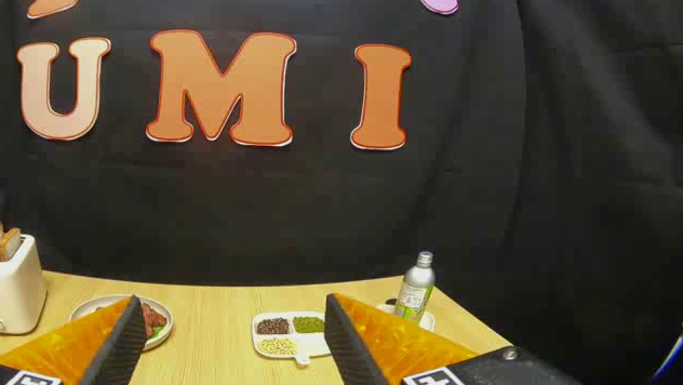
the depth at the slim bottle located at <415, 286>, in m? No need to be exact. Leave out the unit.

0.60

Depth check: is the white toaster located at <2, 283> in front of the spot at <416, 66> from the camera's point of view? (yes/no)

Yes.

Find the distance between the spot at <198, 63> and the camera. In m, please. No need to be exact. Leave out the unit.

0.73

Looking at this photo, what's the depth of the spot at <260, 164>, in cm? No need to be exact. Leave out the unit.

84

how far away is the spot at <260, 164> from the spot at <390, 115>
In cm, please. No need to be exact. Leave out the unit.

36

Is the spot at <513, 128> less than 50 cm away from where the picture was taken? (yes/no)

No.

